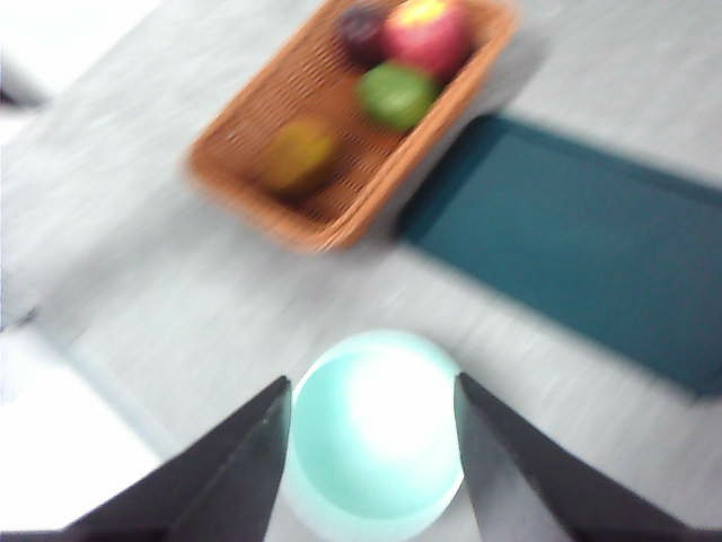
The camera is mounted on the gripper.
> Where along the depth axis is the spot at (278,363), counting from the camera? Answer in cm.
41.4cm
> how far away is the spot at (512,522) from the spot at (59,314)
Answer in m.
0.527m
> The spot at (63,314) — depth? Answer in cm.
49.7cm
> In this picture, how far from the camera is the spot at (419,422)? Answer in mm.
364mm
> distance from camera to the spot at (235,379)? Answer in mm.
417mm
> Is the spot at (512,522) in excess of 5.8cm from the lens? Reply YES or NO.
YES
